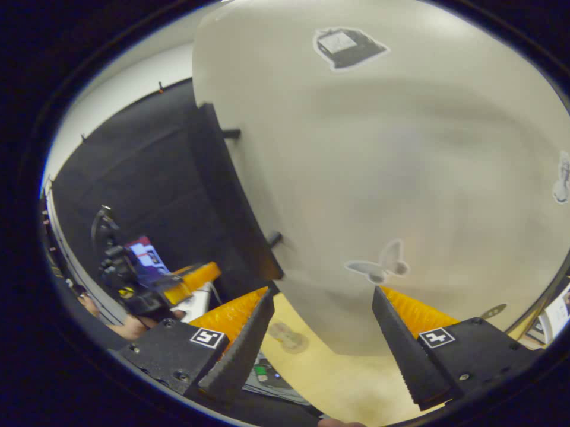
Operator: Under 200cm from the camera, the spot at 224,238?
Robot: yes
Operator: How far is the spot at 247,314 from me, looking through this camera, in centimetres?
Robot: The distance between the lens and the spot at 247,314 is 10.7cm.
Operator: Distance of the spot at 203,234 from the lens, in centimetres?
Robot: The camera sees the spot at 203,234 at a depth of 106.8cm.
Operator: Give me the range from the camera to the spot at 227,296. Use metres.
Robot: From the lens, the spot at 227,296 is about 1.162m away.
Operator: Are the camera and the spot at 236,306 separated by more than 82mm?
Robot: yes
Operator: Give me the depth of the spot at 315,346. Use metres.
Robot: The spot at 315,346 lies at roughly 0.388m from the camera.
